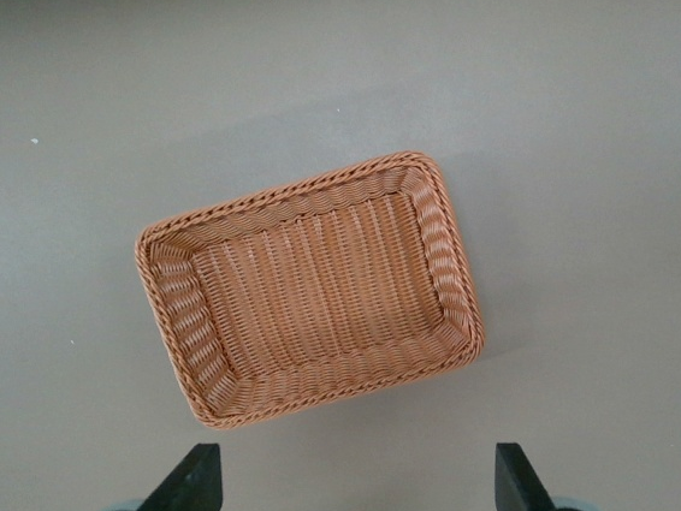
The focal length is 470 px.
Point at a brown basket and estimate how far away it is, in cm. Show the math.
Pixel: (319, 290)
Opposite edges: (163, 336), (462, 249)
Size in the image = √((462 - 163)² + (336 - 249)²) = 311 px
Actual size ≈ 34.0 cm
Depth = focal length · actual size / size in the image = 470 · 34.0 / 311 = 51.4 cm
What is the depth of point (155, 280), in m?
0.505
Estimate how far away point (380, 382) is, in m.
0.519
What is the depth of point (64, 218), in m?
0.550
